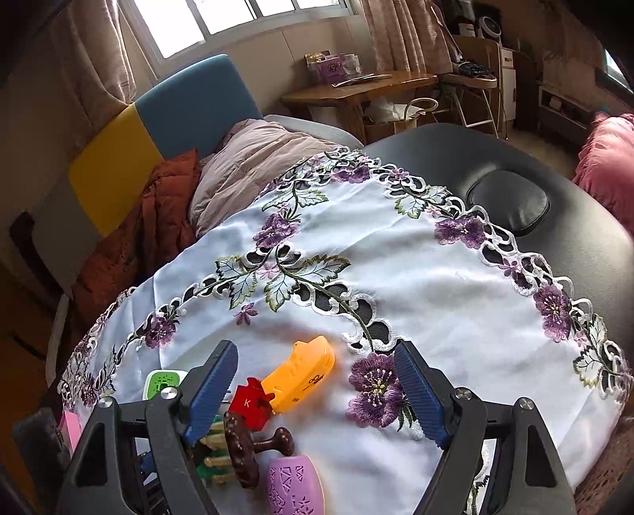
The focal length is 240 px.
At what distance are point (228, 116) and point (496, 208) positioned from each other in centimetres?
83.6

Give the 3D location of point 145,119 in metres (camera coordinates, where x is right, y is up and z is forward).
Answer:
(-0.582, 0.540, 0.547)

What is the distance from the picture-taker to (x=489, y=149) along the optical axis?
315mm

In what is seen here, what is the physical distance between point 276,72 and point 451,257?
3.939 ft

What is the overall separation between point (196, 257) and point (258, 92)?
39.30 inches

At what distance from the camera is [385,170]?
13.14 inches

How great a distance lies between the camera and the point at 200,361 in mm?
232

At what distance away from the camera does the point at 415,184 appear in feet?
0.986

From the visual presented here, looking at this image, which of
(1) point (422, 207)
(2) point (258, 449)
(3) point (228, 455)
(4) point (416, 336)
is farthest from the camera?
(1) point (422, 207)

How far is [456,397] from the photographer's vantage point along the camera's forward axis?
70 millimetres

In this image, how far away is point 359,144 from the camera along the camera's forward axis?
1.559ft

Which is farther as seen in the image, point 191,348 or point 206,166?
point 206,166

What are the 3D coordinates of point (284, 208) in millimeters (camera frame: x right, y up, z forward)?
(-45, 97, 339)

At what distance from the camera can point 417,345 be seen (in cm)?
18.3

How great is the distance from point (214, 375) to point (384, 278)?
0.595 feet

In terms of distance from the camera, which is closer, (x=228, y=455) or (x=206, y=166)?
(x=228, y=455)

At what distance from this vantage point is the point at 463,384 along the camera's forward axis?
0.489 ft
